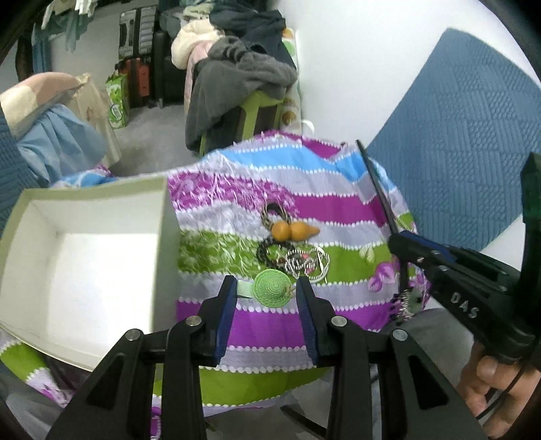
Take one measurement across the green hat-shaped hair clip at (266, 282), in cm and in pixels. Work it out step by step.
Actual size ≈ 2.2 cm
Opposite edges: (262, 304), (270, 268)
Apparent size = √((270 − 262)² + (304 − 268)²) = 37 px
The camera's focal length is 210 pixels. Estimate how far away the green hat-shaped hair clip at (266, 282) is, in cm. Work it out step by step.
Distance = focal length × actual size / apparent size = 210 × 2.2 / 37 = 12.5 cm
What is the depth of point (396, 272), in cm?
29.9
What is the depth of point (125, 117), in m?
1.017
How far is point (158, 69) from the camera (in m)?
0.949
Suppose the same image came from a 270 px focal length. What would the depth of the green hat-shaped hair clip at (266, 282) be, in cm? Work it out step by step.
Distance = focal length × actual size / apparent size = 270 × 2.2 / 37 = 16.1 cm
